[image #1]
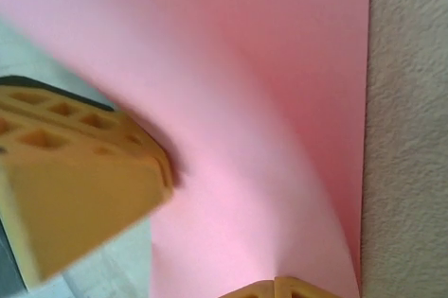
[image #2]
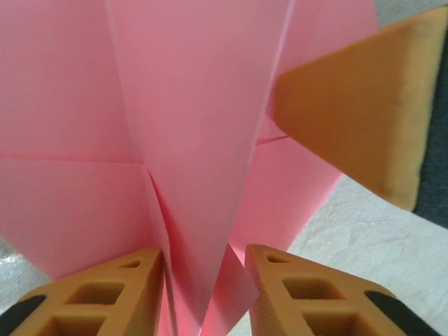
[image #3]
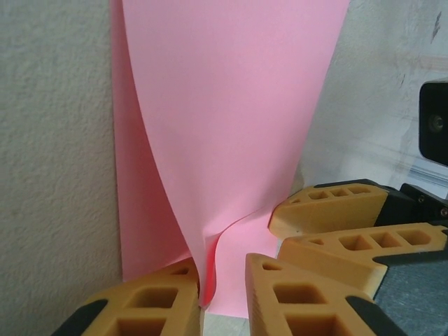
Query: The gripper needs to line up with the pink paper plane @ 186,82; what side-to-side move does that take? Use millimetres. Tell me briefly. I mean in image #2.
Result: Best guess: 4 millimetres to the left.
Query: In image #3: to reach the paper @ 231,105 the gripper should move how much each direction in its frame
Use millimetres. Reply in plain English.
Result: 2 millimetres to the right, 50 millimetres up and 23 millimetres forward, relative to the hand.
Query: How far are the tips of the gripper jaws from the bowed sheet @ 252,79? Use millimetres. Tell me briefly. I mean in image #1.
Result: My estimate: 55 millimetres.
